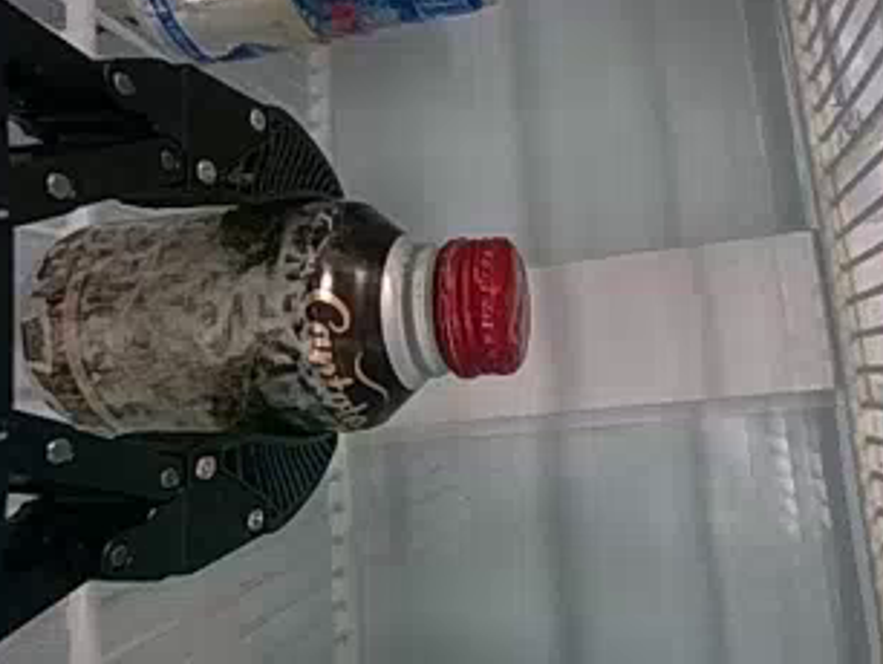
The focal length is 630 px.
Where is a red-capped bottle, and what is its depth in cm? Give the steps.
Location: (269, 319)
Endpoints: (275, 206), (275, 431)
Span in pixels = 431 − 206 = 225 px
Actual span ≈ 5.1 cm
Depth = focal length × actual span ÷ span in pixels = 630 × 5.1 ÷ 225 = 14.3 cm
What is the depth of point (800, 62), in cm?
33.1
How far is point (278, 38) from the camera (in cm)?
24.4
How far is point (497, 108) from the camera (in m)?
0.376
